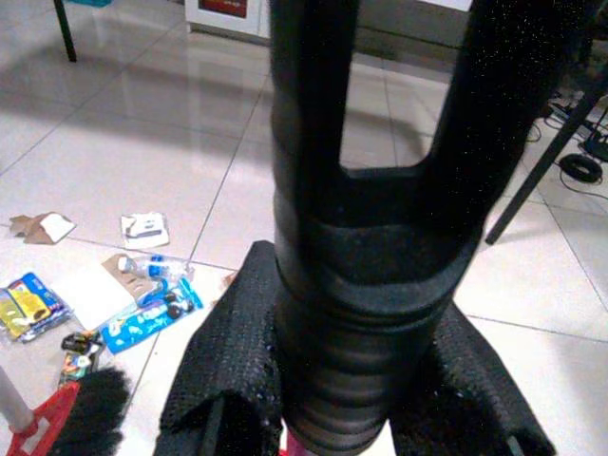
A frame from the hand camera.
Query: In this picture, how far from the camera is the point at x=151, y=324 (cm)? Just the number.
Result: 73.8
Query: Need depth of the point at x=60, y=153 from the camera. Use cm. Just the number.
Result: 103.5
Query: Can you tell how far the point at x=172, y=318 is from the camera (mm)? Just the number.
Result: 759
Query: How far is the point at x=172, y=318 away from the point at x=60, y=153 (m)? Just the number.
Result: 0.622
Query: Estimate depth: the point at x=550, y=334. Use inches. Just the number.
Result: 35.3
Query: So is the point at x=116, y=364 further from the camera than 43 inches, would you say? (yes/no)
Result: No.
